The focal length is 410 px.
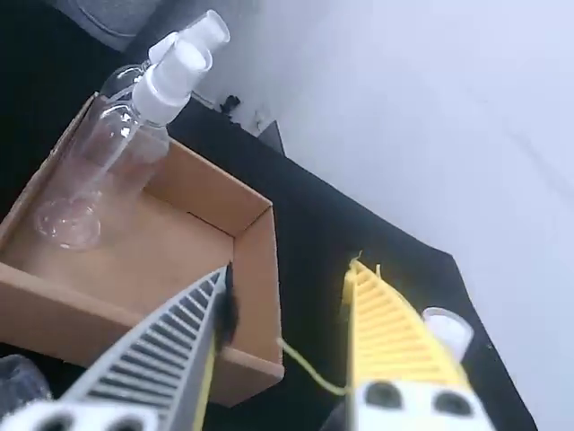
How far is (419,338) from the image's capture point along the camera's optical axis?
9.4cm

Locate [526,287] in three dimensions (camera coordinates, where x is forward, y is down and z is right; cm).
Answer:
(67.6, 12.7, 41.3)

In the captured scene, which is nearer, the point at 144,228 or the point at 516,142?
the point at 144,228

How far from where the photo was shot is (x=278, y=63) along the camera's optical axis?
162.4 cm

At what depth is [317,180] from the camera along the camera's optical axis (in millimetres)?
572

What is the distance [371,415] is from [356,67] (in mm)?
1253

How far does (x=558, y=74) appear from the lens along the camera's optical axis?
73.0 cm

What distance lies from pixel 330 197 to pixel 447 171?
416mm

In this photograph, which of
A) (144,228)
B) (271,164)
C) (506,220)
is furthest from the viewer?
(506,220)

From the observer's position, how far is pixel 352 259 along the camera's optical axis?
499 mm

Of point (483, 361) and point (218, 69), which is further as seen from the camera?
point (218, 69)

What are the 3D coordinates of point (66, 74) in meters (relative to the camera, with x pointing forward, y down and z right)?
(0.366, -0.122, -0.188)

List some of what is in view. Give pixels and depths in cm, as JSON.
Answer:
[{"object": "pale wall", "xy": [431, 108], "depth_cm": 94.6}]

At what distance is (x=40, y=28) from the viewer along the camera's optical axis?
1.247 feet

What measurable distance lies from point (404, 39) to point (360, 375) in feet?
3.780

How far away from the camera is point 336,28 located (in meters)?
1.353

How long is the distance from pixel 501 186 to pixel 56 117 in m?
0.735

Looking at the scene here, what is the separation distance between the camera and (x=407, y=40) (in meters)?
1.073
